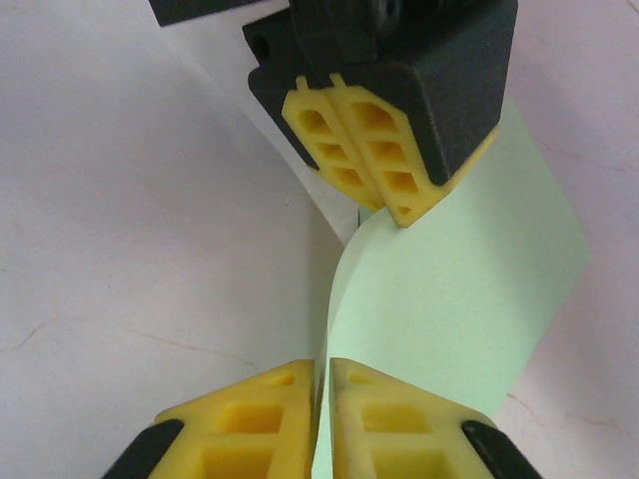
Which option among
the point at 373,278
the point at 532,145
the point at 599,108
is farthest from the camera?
the point at 599,108

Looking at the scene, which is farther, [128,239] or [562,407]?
[562,407]

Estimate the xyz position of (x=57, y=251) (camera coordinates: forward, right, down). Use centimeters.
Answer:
(12.1, -8.1, 0.4)

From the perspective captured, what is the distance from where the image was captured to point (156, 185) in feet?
0.464

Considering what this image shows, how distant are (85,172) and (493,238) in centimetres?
18.1

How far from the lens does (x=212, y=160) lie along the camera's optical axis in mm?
154

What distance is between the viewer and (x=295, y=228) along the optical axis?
6.13 inches

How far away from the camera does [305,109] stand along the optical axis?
4.00 inches

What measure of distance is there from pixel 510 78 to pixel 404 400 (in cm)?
26.8

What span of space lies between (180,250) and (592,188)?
10.05 inches

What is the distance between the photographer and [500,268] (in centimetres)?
19.0

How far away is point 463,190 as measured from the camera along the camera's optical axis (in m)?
0.195

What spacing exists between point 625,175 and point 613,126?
0.161ft

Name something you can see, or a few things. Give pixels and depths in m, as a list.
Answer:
- sheet (459,300): 0.172 m

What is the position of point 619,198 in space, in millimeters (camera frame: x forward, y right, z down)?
(259, 201, -28)

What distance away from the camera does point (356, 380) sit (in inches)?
3.17

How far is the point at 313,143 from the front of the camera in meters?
0.112

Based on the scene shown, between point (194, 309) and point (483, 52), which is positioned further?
point (194, 309)
